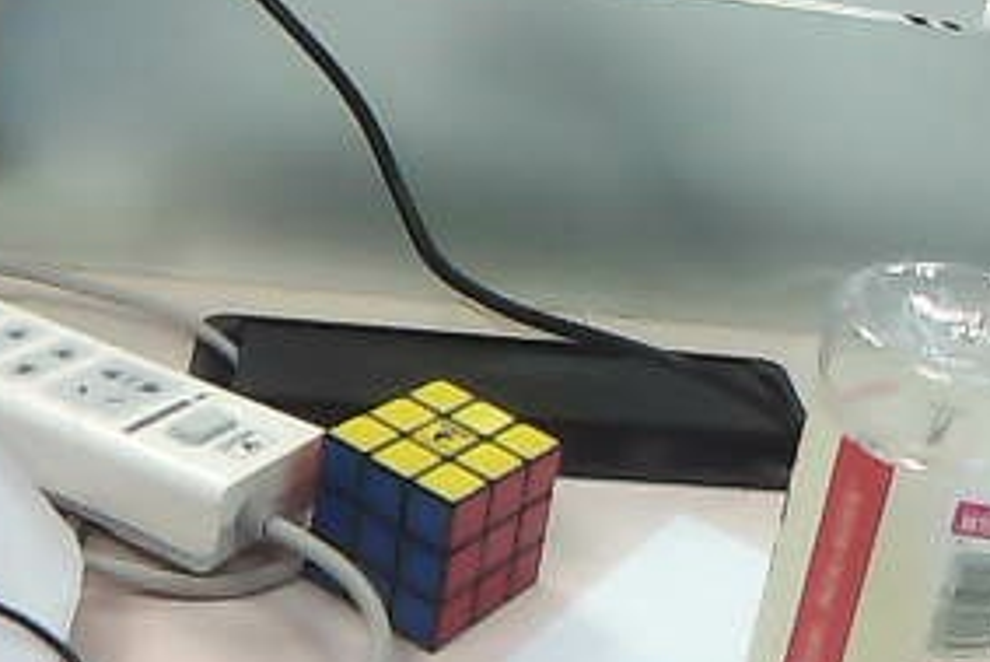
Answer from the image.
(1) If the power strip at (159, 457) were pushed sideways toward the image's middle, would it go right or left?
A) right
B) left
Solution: A)
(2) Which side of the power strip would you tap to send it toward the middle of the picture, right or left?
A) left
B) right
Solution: A)
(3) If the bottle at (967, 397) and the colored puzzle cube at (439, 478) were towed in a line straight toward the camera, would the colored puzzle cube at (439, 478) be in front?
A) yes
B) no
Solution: B)
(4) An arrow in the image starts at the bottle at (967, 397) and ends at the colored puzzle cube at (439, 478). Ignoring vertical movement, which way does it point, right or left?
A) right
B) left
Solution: B)
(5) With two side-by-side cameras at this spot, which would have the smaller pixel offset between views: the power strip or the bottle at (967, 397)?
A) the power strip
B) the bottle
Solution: A)
